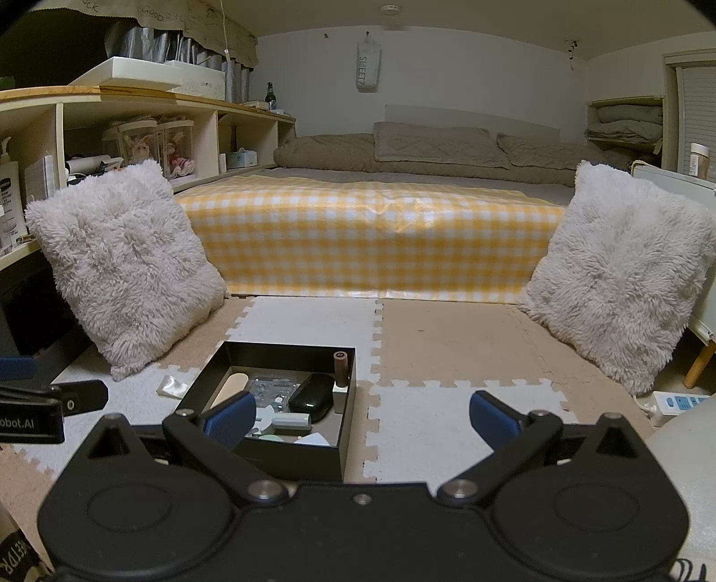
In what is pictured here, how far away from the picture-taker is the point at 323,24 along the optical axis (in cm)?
160.5

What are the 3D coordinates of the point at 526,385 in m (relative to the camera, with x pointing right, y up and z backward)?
(0.260, -0.143, -0.452)

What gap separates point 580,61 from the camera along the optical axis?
4.804 ft

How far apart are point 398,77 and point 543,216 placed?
5.276 ft

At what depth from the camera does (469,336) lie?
1.949 ft

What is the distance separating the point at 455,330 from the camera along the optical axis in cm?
61.3

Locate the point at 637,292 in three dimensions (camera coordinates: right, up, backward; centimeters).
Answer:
(45.2, 0.5, -40.1)

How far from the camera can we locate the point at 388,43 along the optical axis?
1.640m

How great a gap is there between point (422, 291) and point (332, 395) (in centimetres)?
38.4

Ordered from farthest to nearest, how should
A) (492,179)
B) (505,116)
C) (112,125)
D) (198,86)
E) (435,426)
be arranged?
(505,116) → (492,179) → (198,86) → (112,125) → (435,426)

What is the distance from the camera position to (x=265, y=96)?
1835 millimetres

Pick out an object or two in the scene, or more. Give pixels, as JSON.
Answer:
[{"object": "power strip", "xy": [675, 401]}]

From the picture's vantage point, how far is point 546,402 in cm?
41.4

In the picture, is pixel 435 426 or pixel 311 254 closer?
pixel 435 426

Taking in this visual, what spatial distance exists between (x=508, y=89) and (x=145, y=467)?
2.317 meters

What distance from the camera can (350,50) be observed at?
167.9cm

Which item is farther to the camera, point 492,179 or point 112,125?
point 492,179

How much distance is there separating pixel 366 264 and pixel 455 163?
1172 mm
